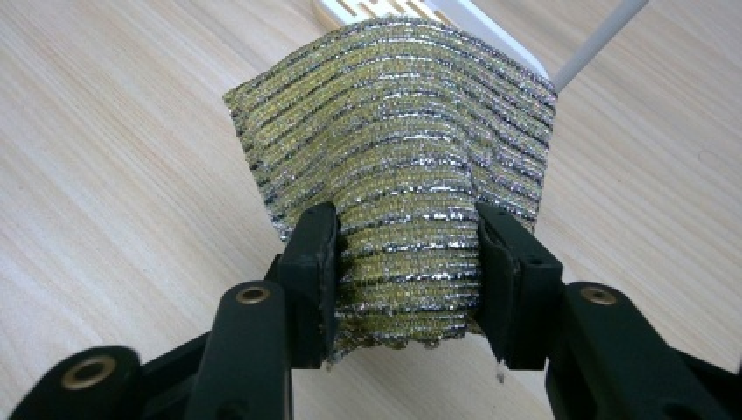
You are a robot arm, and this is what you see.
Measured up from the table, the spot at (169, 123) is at 0.0 centimeters.
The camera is 18.4 centimeters above the table.
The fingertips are 7.8 centimeters off the table.
